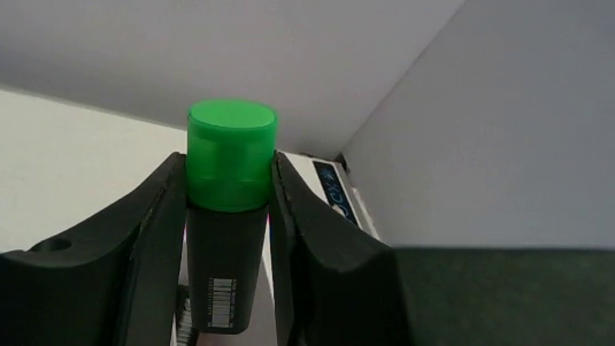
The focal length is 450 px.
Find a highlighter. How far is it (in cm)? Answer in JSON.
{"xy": [228, 223], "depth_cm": 13.4}
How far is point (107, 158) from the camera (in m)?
0.432
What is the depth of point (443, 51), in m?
0.539
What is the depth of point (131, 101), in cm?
53.1
